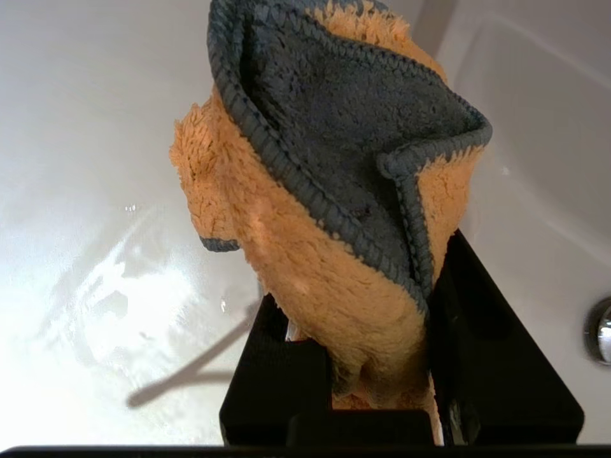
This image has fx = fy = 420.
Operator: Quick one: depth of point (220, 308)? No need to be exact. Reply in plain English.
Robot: Point (220, 308) is at a depth of 26 centimeters.
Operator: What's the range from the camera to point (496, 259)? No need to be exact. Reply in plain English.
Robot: The range from the camera to point (496, 259) is 33 centimeters.
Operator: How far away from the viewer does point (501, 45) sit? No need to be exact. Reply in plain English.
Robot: Along the camera's viewing axis, point (501, 45) is 27 centimeters out.
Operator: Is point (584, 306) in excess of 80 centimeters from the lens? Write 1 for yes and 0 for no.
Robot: 0
